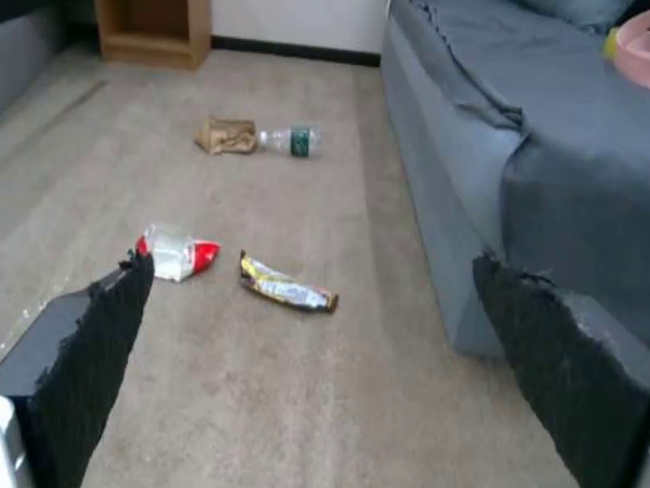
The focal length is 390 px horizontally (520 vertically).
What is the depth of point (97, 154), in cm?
109.7
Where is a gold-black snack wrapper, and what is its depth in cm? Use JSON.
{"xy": [288, 284], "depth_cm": 75.8}
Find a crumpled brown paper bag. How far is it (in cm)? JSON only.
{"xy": [227, 135], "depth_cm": 115.8}
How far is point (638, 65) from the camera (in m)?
0.741
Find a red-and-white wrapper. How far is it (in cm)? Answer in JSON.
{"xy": [178, 253], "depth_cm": 77.2}
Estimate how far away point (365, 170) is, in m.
1.153
